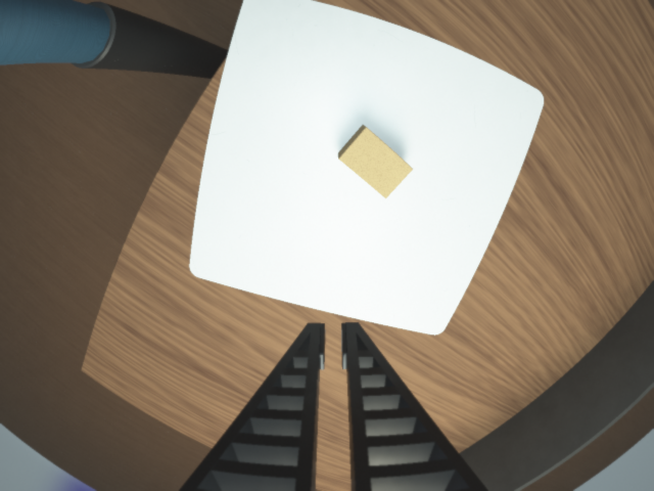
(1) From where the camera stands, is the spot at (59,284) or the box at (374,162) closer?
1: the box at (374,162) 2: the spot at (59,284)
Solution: 1: the box at (374,162)
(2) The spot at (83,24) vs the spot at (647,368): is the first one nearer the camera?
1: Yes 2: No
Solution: 1: Yes
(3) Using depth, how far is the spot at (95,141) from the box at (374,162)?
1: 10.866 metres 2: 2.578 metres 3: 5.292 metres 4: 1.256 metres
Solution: 4: 1.256 metres
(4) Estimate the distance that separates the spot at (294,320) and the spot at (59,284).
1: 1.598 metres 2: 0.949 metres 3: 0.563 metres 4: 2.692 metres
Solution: 1: 1.598 metres
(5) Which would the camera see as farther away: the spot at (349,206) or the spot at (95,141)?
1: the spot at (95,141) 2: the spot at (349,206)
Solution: 1: the spot at (95,141)
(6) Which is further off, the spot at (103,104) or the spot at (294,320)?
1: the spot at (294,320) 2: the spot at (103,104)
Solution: 2: the spot at (103,104)
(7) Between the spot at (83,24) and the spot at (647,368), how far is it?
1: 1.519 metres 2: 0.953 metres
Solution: 2: 0.953 metres
